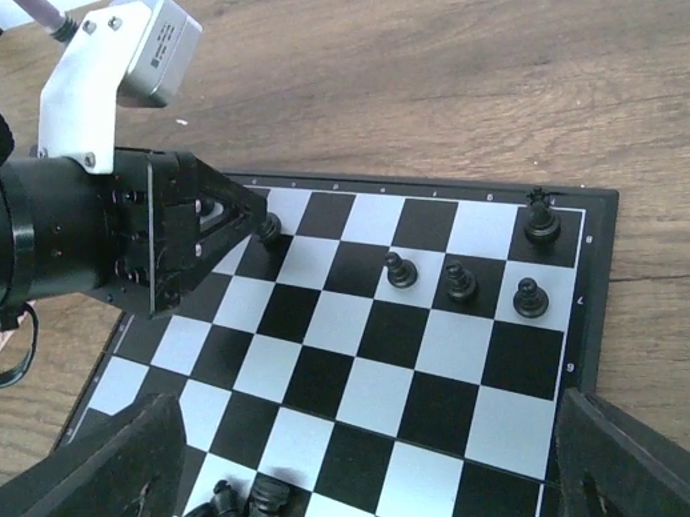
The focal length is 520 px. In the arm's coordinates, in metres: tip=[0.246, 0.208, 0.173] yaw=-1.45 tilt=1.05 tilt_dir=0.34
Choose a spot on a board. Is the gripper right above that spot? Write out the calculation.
Board: pixel (378, 385)
Going straight down, the gripper lands at: (498, 507)
Gap right in the picture ≈ -0.050 m
Gap up in the picture ≈ 0.053 m
Picture right, in the arm's axes = (cos(yaw), sin(yaw)) = (cos(-1.45), sin(-1.45)) = (0.121, -0.993)
Picture up, in the arm's axes = (-sin(yaw), cos(yaw)) = (0.993, 0.121)
Move = gap right × picture right + gap up × picture up = -0.050 × (0.121, -0.993) + 0.053 × (0.993, 0.121) = (0.047, 0.056) m
Target = tip + move = (0.246, 0.208) + (0.047, 0.056) = (0.293, 0.264) m
Length of the move = √(0.047² + 0.056²) = 0.073 m
Lined up (within 0.02 m)? 0.073 ≥ 0.02, so no
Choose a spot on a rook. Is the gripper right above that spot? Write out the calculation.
Rook: pixel (542, 219)
Going straight down, the gripper lands at: (498, 507)
Gap right in the picture ≈ 0.039 m
Gap up in the picture ≈ 0.121 m
Picture right, in the arm's axes = (cos(yaw), sin(yaw)) = (cos(-1.45), sin(-1.45)) = (0.121, -0.993)
Picture up, in the arm's axes = (-sin(yaw), cos(yaw)) = (0.993, 0.121)
Move = gap right × picture right + gap up × picture up = 0.039 × (0.121, -0.993) + 0.121 × (0.993, 0.121) = (0.125, -0.024) m
Target = tip + move = (0.246, 0.208) + (0.125, -0.024) = (0.371, 0.184) m
Length of the move = √(0.125² + (-0.024)²) = 0.127 m
Lined up (within 0.02 m)? 0.127 ≥ 0.02, so no
